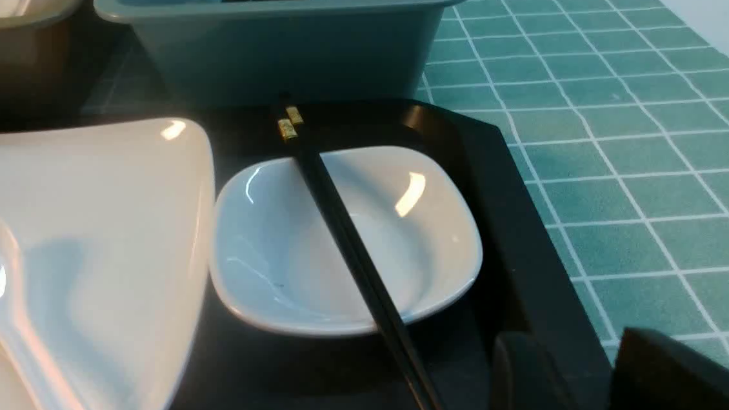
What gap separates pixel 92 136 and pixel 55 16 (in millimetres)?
70

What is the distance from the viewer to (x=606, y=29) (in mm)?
513

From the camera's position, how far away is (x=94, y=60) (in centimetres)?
44.6

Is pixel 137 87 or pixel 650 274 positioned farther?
pixel 137 87

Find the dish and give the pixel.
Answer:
(273, 251)

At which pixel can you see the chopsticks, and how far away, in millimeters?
[351, 251], 264 millimeters

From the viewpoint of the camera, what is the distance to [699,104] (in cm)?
42.0

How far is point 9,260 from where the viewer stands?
296mm

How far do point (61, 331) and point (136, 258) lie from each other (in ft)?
0.160

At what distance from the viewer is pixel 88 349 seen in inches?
10.08

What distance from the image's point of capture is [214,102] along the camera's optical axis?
40.4 cm

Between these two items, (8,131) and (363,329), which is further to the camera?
(8,131)

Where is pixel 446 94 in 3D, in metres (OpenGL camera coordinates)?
(0.060, 0.082, -0.436)

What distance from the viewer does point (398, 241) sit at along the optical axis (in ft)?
1.010

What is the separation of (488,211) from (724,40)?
340 mm

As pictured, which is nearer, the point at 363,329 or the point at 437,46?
the point at 363,329

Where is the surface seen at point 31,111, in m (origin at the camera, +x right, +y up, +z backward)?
(-0.222, 0.062, -0.394)

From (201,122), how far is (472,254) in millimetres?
225

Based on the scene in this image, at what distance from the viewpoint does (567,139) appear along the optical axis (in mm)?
391
